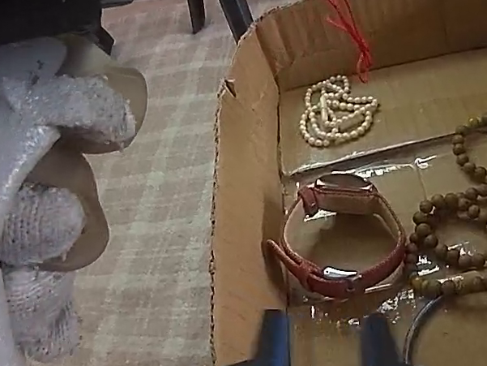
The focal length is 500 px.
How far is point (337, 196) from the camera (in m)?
0.24
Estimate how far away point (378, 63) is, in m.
0.32
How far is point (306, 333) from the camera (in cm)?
22.4
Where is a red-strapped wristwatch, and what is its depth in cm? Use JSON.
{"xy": [341, 191], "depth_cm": 24.1}
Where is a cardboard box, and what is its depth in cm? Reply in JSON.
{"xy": [463, 45], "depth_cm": 31.2}
